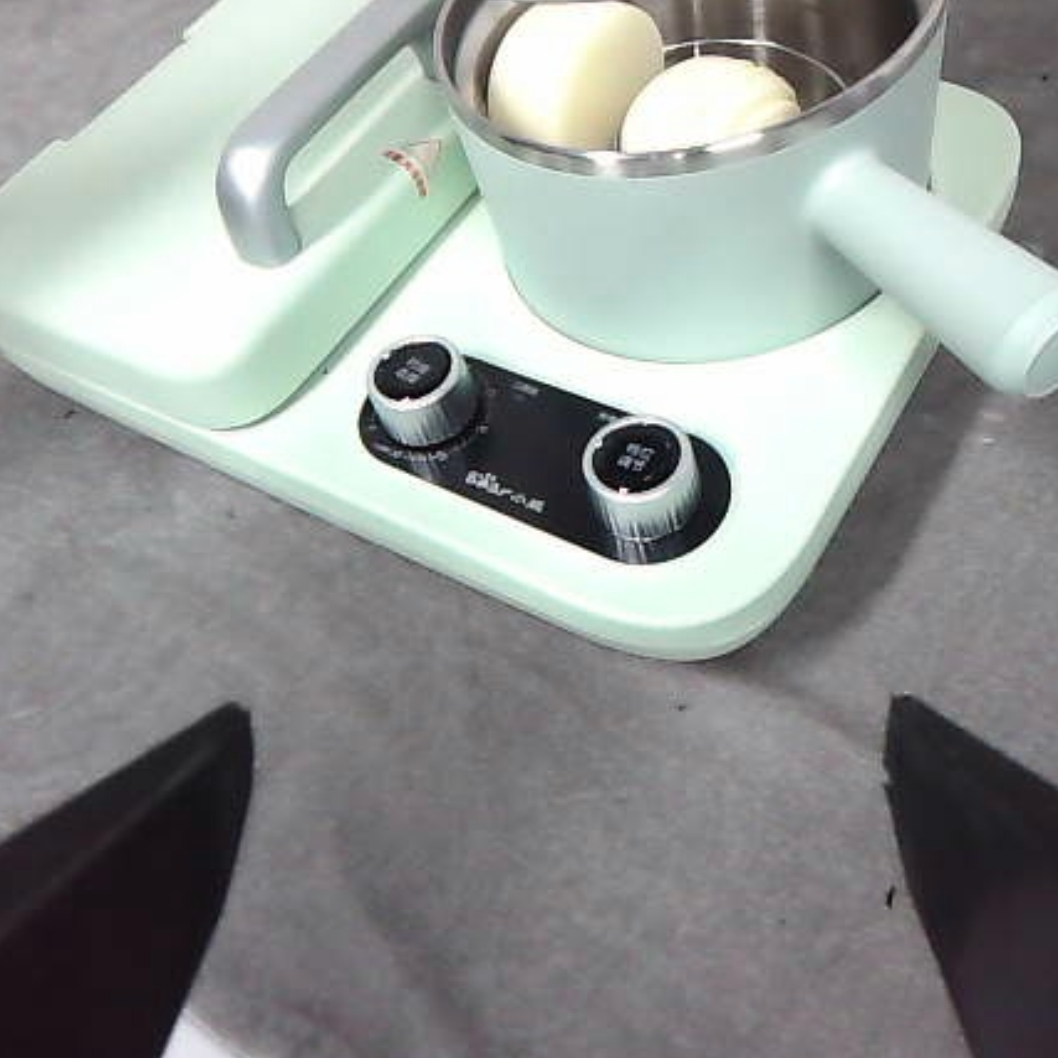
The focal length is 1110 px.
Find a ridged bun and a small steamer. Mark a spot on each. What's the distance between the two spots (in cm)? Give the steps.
Ridged bun: pixel (709, 102), depth ≈ 34.6 cm
Small steamer: pixel (697, 226), depth ≈ 32.1 cm
Offset across the image ≈ 4.4 cm
Depth offset = 34.6 − 32.1 = 2.5 cm
Straight-line distance = √(offset across the image² + depth offset²) = √(4.4² + 2.5²) = 5.1 cm
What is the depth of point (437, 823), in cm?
34.9
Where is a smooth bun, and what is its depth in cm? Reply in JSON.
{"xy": [573, 75], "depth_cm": 36.5}
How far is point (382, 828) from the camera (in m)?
0.351
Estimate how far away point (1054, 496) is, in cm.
37.6
